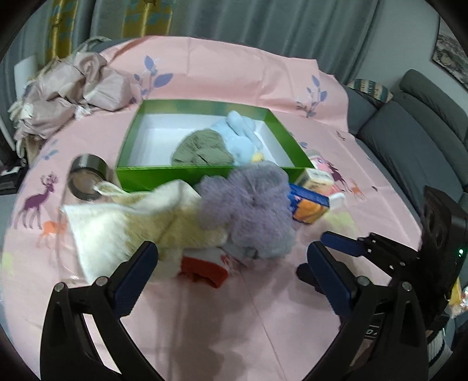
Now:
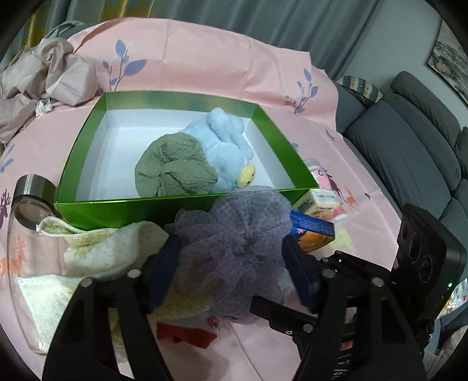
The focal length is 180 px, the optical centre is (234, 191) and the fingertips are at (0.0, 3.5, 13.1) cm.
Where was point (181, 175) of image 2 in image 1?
[208, 157]
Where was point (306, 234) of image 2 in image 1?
[302, 201]
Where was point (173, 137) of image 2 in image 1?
[201, 132]
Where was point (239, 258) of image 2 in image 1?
[247, 208]
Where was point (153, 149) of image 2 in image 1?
[186, 141]
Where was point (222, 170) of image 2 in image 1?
[238, 156]
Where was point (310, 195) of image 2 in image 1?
[305, 172]
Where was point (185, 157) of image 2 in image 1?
[211, 146]
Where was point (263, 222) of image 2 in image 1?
[266, 186]
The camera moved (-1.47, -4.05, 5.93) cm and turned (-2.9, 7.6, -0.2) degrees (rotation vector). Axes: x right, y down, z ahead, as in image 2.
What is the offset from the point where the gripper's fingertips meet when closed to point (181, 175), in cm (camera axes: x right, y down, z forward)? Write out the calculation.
Same point in image 1: (208, 157)
Lens distortion: small
With the camera's turn undone = (208, 157) rotated by (2.9, -7.6, 0.2) degrees = (183, 146)
Parallax in y = 146 - 175 = -29 px
Pixels from centre = 146 - 191 = -45 px
Depth = (focal length * move down - pixels from centre * move ahead) / parallax = (180 * (-4.05) - (-45) * 5.93) / (-29) = (-729 - (-266.85)) / (-29) = -462.15 / (-29) = 15.9 cm
Right of the camera ≈ -4.9 cm
Down from the camera ≈ -1.5 cm
Offset = (right, down, depth) - fingertips = (-4.9, -1.5, 15.9) - (0.0, 3.5, 13.1) = (-4.9, -5.0, 2.8) cm
Between the fingers? no
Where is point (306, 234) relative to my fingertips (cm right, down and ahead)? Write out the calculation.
Same point in image 1: (302, 201)
Lens distortion: small
With the camera's turn undone = (302, 201) rotated by (2.9, -7.6, 0.2) degrees = (276, 192)
Parallax in y = 192 - 234 = -42 px
Pixels from centre = 192 - 191 = 1 px
Depth = (focal length * move down - pixels from centre * move ahead) / parallax = (180 * (-4.05) - 1 * 5.93) / (-42) = (-729 - 5.93) / (-42) = -734.93 / (-42) = 17.5 cm
Right of the camera ≈ 7.6 cm
Down from the camera ≈ 4.5 cm
Offset = (right, down, depth) - fingertips = (7.6, 4.5, 17.5) - (0.0, 3.5, 13.1) = (7.6, 1.0, 4.4) cm
Between the fingers? no
